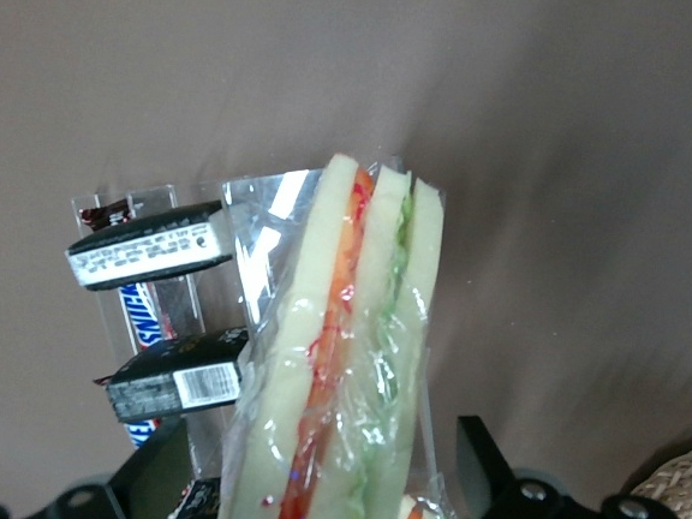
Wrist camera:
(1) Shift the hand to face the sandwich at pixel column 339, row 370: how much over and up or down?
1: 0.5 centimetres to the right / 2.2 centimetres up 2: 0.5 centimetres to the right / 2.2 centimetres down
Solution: 1
